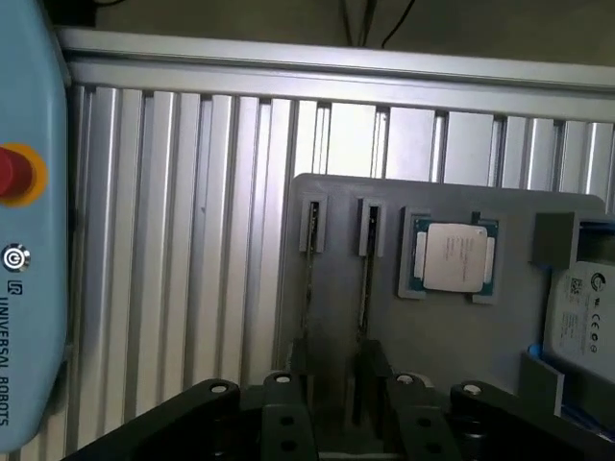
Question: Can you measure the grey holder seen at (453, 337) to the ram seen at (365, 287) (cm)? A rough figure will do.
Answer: It's about 7 cm.

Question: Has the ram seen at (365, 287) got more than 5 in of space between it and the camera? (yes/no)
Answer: yes

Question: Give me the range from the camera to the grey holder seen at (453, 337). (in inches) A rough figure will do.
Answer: 10 in or so.

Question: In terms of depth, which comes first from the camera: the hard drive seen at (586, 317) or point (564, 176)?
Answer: Closer: the hard drive seen at (586, 317)

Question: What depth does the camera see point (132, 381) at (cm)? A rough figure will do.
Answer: I'd estimate 27 cm.

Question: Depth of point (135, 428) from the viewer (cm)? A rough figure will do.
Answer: 8 cm.

